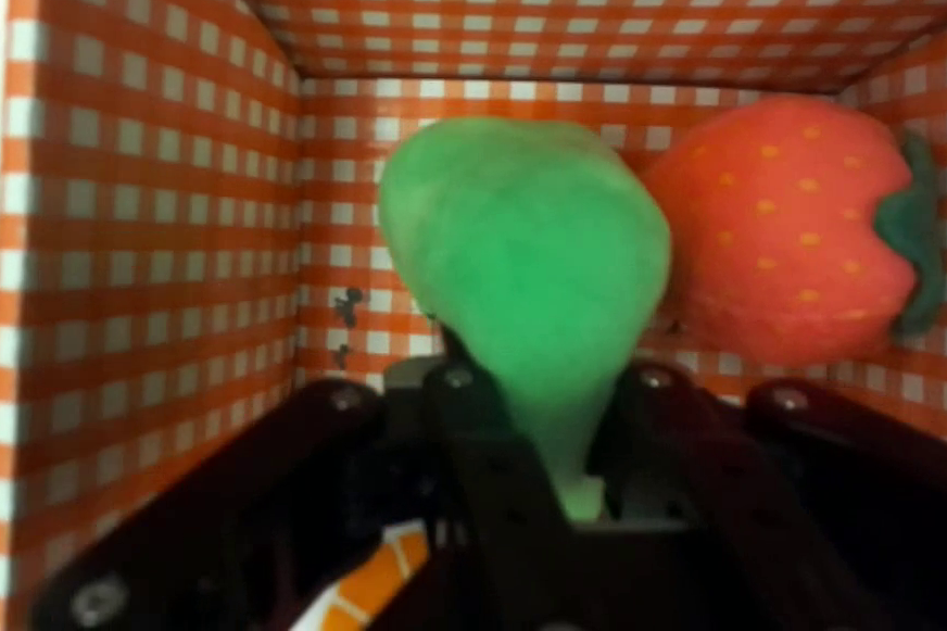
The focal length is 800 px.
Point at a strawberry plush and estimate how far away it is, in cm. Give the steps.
Location: (791, 240)
Opposite edges: (769, 99), (840, 361)
Span in the image = √((840 − 769)² + (361 − 99)²) = 271 px
Physical span ≈ 5.1 cm
Depth = focal length × physical span ÷ span in the image = 800 × 5.1 ÷ 271 = 15.1 cm
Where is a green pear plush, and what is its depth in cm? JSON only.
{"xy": [531, 228], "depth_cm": 13.1}
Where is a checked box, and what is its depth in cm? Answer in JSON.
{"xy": [140, 285], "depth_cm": 13.6}
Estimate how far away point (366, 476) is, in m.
0.119
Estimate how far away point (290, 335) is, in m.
0.199
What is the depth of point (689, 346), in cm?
19.4
